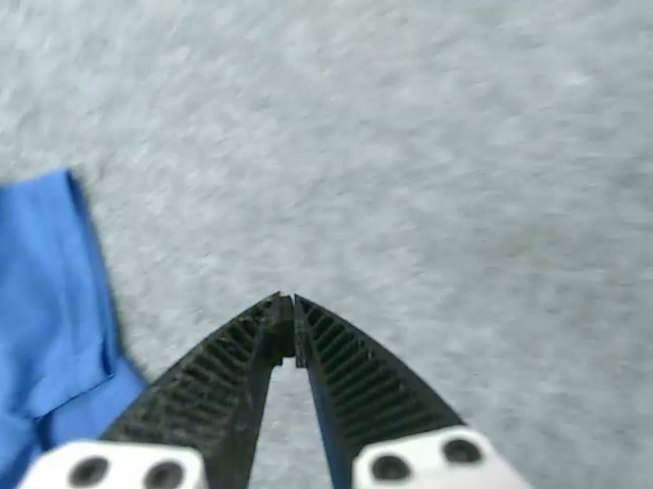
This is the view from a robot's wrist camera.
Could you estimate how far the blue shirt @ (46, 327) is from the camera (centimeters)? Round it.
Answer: Maybe 24 centimeters.
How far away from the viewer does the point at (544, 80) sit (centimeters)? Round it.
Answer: Close to 22 centimeters.
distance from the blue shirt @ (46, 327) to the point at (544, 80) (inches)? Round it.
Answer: Close to 11 inches.
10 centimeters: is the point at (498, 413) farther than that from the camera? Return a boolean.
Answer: True
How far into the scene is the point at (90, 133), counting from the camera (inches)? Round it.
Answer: About 10 inches from the camera.
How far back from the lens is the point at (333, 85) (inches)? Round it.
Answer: Its depth is about 9 inches.
